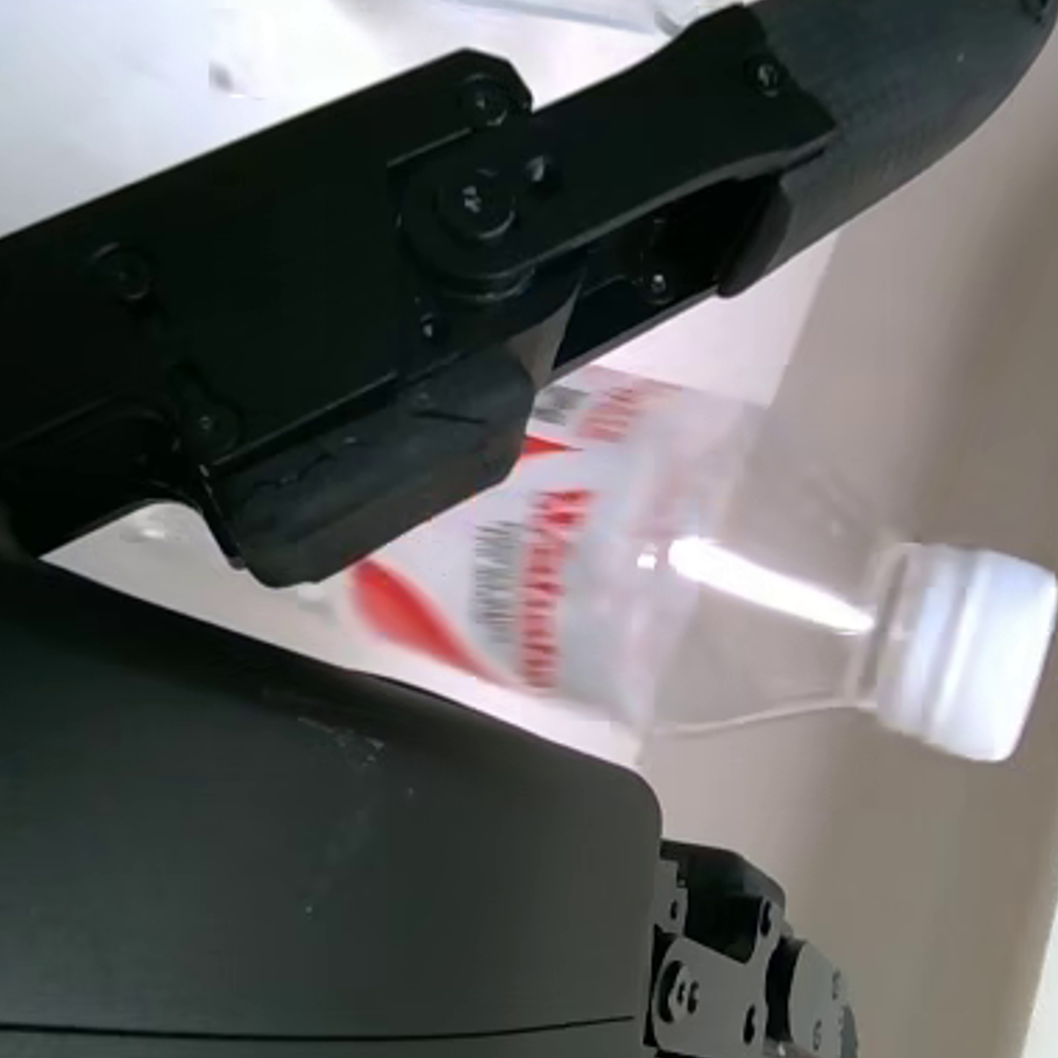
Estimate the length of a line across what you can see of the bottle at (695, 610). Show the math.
Physical size ≈ 5.6 cm
Endpoints: (651, 732), (766, 419)
Apparent size = √((766 − 651)² + (732 − 419)²) = 333 px
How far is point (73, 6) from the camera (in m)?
0.18
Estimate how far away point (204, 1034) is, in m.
0.06
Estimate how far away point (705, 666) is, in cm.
17.3
